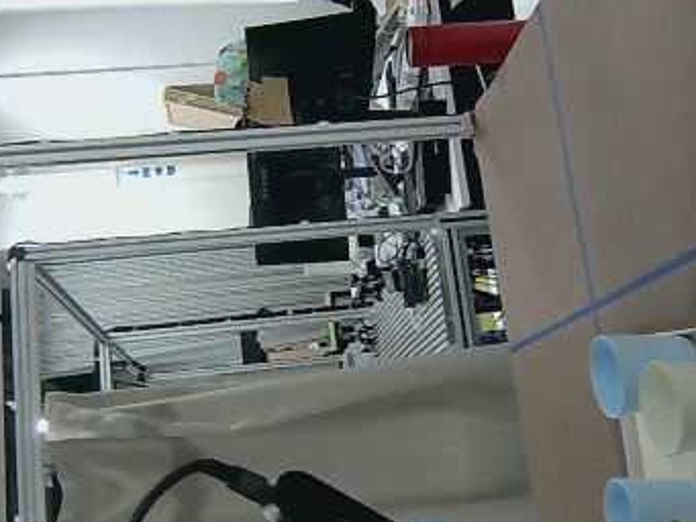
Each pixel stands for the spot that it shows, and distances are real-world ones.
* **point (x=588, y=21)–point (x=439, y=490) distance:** 1.23 m
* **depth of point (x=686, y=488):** 0.86 m
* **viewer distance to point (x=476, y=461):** 2.03 m
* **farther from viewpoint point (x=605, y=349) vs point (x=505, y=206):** point (x=505, y=206)
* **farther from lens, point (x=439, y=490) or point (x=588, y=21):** point (x=439, y=490)
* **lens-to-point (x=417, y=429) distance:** 2.02 m
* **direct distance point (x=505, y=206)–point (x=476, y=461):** 0.77 m
